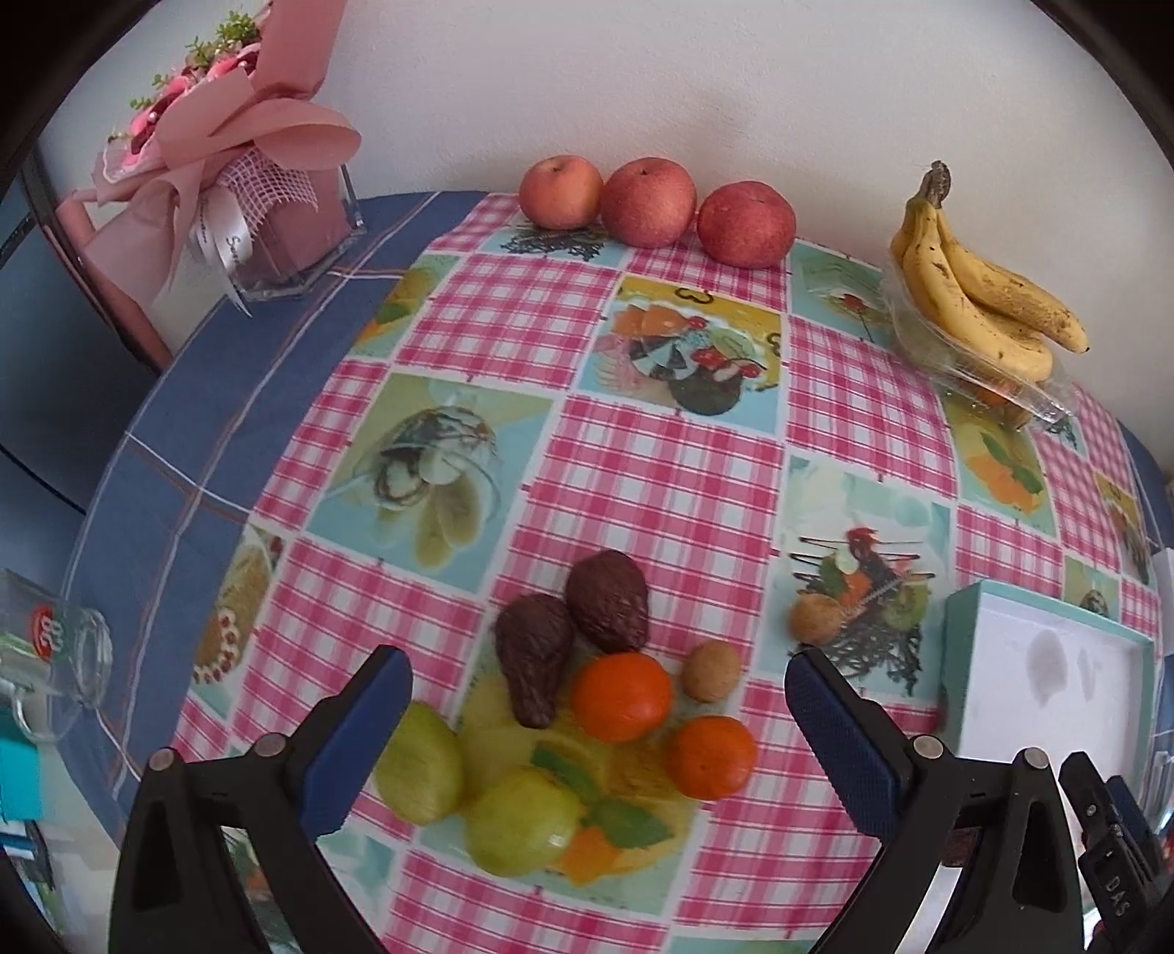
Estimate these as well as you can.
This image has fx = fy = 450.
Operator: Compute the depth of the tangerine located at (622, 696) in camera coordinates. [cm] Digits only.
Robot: 15.6
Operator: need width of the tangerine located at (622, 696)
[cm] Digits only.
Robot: 4.1
